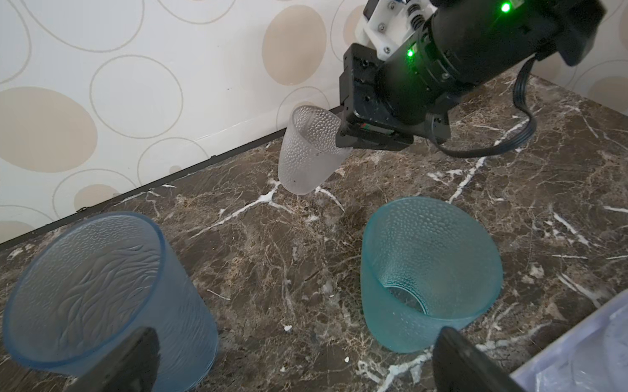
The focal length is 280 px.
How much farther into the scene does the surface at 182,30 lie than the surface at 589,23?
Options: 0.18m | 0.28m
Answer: 0.18m
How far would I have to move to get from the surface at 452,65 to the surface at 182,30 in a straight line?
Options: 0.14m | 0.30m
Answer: 0.30m
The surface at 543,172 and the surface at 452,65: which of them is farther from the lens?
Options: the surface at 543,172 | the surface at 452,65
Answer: the surface at 543,172
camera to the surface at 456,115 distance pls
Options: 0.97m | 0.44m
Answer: 0.44m
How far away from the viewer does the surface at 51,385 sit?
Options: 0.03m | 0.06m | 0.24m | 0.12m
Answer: 0.24m
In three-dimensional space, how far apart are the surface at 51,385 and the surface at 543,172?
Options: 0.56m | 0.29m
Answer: 0.56m
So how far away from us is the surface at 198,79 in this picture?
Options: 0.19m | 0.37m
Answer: 0.37m
